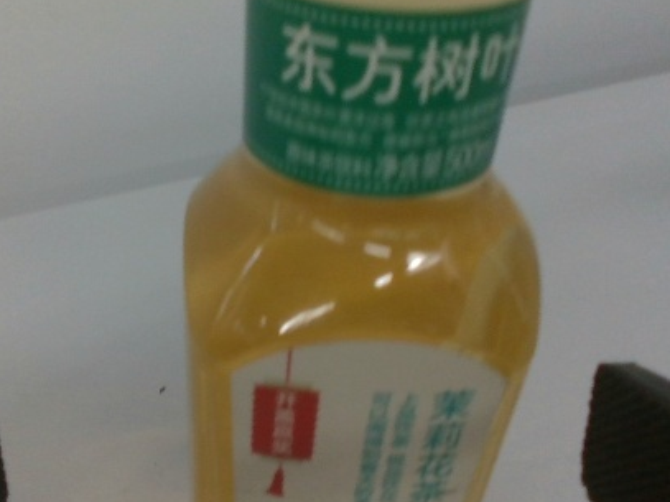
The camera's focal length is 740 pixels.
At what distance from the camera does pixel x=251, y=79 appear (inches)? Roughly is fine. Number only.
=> 17
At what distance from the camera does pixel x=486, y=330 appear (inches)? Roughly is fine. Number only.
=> 13
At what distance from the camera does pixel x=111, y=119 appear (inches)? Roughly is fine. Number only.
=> 16
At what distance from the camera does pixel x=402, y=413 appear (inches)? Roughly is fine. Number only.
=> 5
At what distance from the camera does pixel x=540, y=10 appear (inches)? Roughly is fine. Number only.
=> 20
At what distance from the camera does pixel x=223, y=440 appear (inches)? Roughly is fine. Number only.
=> 5
